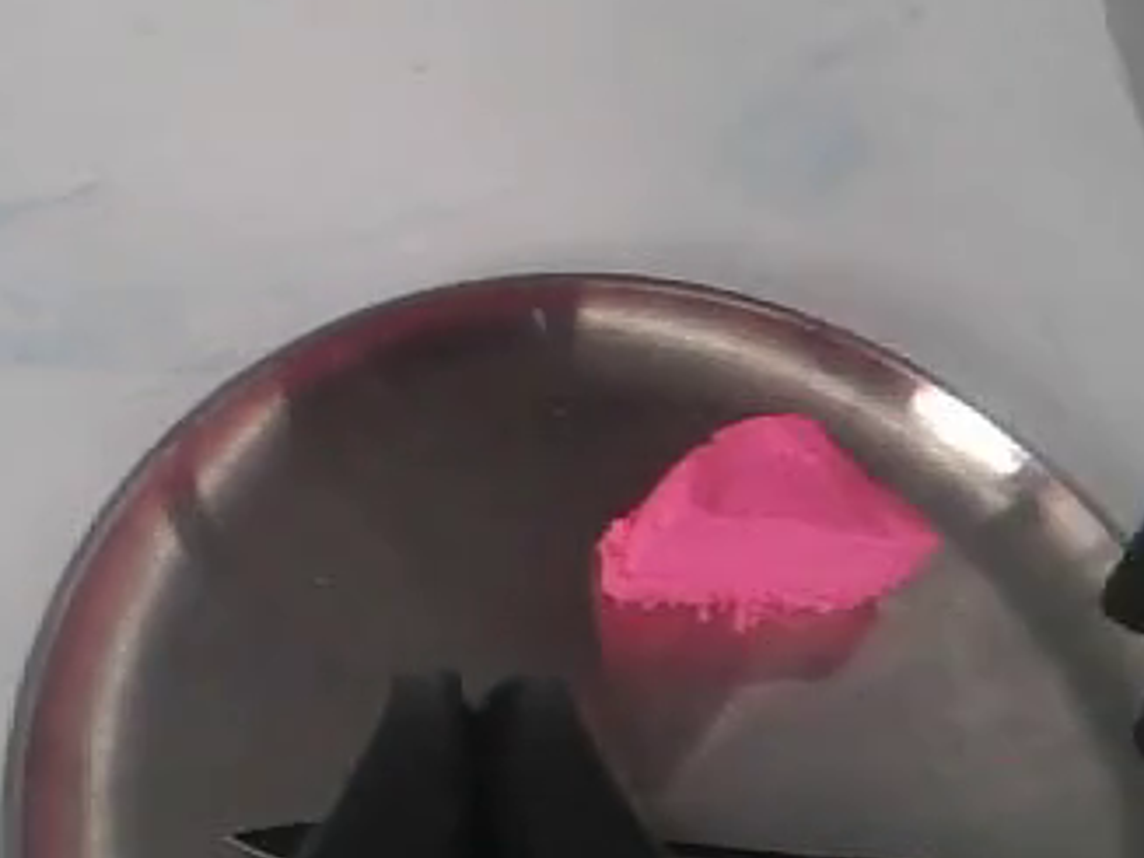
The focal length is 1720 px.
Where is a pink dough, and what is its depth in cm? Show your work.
Location: (767, 527)
Edges: (599, 545), (897, 499)
Size in pixels = sqrt((897 - 599)^2 + (545 - 499)^2) = 302 px
Actual size: about 7.1 cm
Depth = focal length * actual size / size in pixels = 1720 * 7.1 / 302 = 40.4 cm
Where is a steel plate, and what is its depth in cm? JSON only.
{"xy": [379, 506], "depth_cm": 38.6}
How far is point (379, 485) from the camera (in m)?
0.389
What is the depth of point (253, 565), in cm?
37.2
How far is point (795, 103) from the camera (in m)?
0.507
